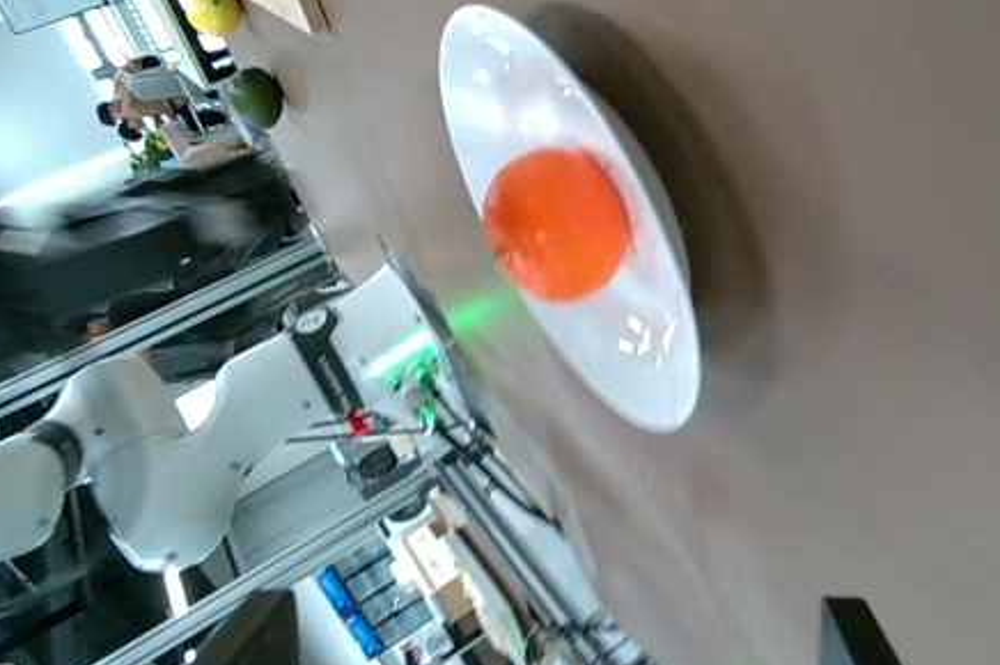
1. Estimate the distance between the camera and the orange seen at (556,218). Don't use digits.
forty centimetres
2. In this image, is the plate seen at (514,99) less than 16 centimetres from the tips of the fingers?
no
3. sideways and vertical correction to aim the gripper at the orange seen at (556,218)? Don't use digits.
two centimetres to the left, seven centimetres up
